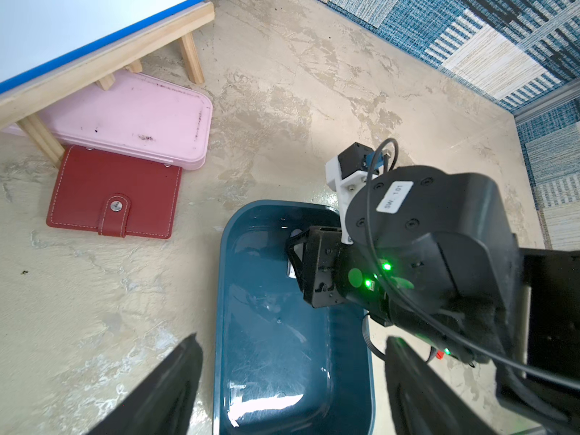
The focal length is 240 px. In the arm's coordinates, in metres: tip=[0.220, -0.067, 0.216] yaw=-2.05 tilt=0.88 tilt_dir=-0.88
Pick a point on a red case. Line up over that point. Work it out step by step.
Red case: pixel (100, 178)
Going straight down, the gripper lands at: (218, 316)
Gap right in the image ≈ -0.128 m
Gap up in the image ≈ 0.123 m
Image right, in the arm's axes = (cos(yaw), sin(yaw)) = (cos(-2.05), sin(-2.05)) = (-0.461, -0.887)
Image up, in the arm's axes = (-sin(yaw), cos(yaw)) = (0.887, -0.461)
Move = gap right × image right + gap up × image up = -0.128 × (-0.461, -0.887) + 0.123 × (0.887, -0.461) = (0.168, 0.057) m
Target = tip + move = (0.220, -0.067) + (0.168, 0.057) = (0.388, -0.010) m
Length of the move = √(0.168² + 0.057²) = 0.177 m
Already lined up (within 0.02 m)? 0.177 ≥ 0.02, so no
